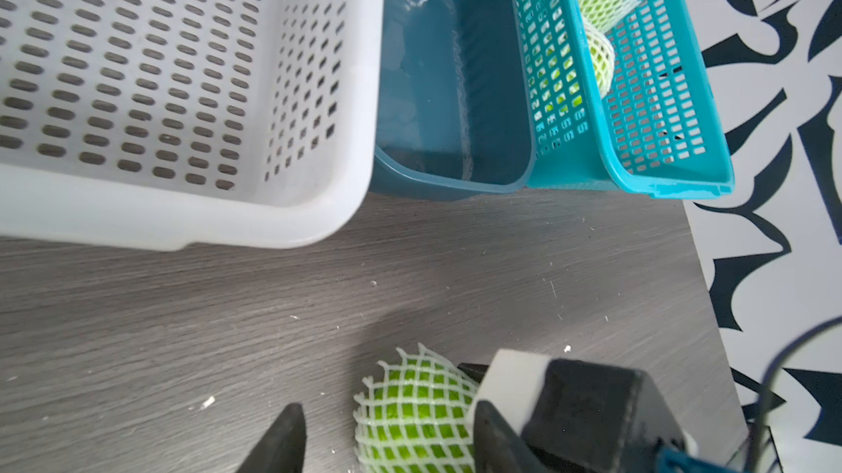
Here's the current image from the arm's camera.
Give me the side offset to the blue tub @ <454, 139>, measured from the fingertips. right 66 millimetres
From what the wrist cam shows, up or down to be dead-on the white basket @ <142, 100>? up
Which direction and how far sideways to align the fingertips with the white basket @ <142, 100>? left 141 millimetres
Compute the distance along the gripper's forward axis from the finger tips to the blue tub @ <454, 139>. roughly 244 millimetres
Along the line the hand is pointing, how far ahead of the fingertips does the white basket @ <142, 100> lie? roughly 142 millimetres
